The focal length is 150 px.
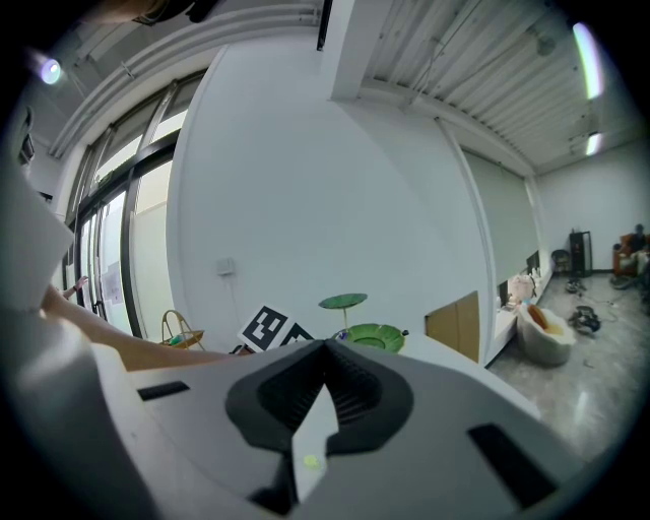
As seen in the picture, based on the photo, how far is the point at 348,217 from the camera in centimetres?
81.2

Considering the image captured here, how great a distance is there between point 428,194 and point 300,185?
872mm

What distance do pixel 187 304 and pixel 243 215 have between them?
58.1 cm

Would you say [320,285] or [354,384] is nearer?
[354,384]

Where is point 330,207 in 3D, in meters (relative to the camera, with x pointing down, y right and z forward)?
(-0.297, 0.014, 0.799)

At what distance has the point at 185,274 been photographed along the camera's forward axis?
659 mm

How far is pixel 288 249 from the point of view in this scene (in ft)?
2.48

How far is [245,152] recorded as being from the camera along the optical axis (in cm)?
73.6

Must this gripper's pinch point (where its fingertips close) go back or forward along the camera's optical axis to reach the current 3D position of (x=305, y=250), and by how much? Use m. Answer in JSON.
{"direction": "forward", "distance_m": 0.660}

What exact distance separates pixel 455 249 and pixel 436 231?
9.08 inches

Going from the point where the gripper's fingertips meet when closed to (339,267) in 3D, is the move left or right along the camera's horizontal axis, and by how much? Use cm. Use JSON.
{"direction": "right", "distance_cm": 6.8}

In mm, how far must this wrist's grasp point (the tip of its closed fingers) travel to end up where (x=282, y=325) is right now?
92

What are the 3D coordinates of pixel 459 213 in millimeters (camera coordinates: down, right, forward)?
(-388, 1045, 966)

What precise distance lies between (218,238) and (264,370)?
33.82 inches

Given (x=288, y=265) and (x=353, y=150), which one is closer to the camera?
(x=288, y=265)

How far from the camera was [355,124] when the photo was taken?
2.829 ft

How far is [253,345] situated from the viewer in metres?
0.17

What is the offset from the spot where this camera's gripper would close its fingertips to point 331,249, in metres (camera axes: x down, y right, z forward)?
(-0.121, 0.026, 0.682)

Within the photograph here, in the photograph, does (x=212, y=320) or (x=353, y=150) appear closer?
(x=212, y=320)

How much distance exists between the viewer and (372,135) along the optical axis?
87.6cm

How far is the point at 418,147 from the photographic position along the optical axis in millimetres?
945

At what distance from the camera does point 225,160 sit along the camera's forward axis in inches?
28.20

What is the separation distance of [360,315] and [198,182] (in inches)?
47.90

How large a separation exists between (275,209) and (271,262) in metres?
0.28

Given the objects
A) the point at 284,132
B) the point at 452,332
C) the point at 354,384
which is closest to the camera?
the point at 354,384

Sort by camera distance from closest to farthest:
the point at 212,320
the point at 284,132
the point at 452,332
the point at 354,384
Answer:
the point at 354,384
the point at 212,320
the point at 284,132
the point at 452,332

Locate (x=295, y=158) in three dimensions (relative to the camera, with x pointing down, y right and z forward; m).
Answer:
(-0.604, -0.192, 0.782)
